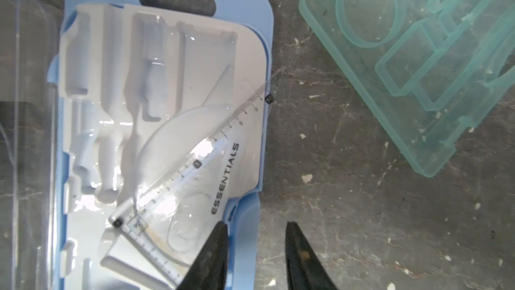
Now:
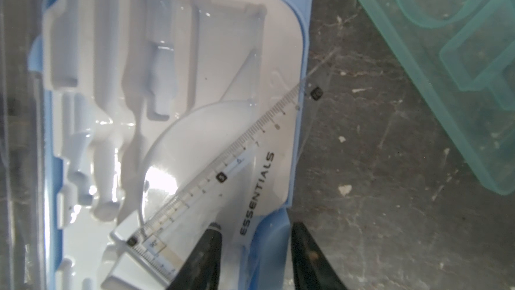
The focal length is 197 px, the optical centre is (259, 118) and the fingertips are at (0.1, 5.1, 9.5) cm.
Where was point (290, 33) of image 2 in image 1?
[256, 52]
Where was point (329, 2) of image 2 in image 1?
[288, 27]
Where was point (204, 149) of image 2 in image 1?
[188, 144]
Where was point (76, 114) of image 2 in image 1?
[82, 117]
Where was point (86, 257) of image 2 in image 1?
[87, 239]
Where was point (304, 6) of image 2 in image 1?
[267, 31]
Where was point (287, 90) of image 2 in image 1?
[251, 95]
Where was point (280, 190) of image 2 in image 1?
[248, 176]
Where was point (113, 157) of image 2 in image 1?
[114, 151]
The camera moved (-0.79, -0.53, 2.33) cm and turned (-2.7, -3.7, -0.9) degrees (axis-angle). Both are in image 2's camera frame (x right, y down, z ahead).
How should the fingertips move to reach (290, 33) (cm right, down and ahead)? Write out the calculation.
Same point in image 1: (256, 52)
Lens distortion: small
Corrected for the turn = (256, 52) rotated by (2.7, 3.7, 0.9) degrees = (270, 41)
Shift in x = 270 - 290 = -20 px
Pixels from centre = 270 - 259 = 11 px
Depth = (focal length * move right - pixels from centre * move ahead) / shift = (197 * (-0.79) - 11 * 2.33) / (-20) = (-155.63 - 25.63) / (-20) = -181.26 / (-20) = 9.1 cm
Right of the camera: about 1.4 cm
Down from the camera: about -3.7 cm
From the fingertips = (right, down, depth) - fingertips = (1.4, -3.7, 9.1) - (0.1, 5.1, 9.5) = (1.3, -8.8, -0.4) cm
Would closing now pinch that exact spot? no
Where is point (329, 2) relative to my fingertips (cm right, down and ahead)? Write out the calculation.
Same point in image 1: (288, 27)
Lens distortion: small
Corrected for the turn = (288, 27) rotated by (2.7, 3.7, 0.9) degrees = (304, 15)
Shift in x = 304 - 329 = -25 px
Pixels from centre = 304 - 259 = 45 px
Depth = (focal length * move right - pixels from centre * move ahead) / shift = (197 * (-0.79) - 45 * 2.33) / (-25) = (-155.63 - 104.85) / (-25) = -260.48 / (-25) = 10.4 cm
Right of the camera: about 3.7 cm
Down from the camera: about -5.7 cm
From the fingertips = (right, down, depth) - fingertips = (3.7, -5.7, 10.4) - (0.1, 5.1, 9.5) = (3.6, -10.8, 0.9) cm
Would closing now pinch that exact spot? no
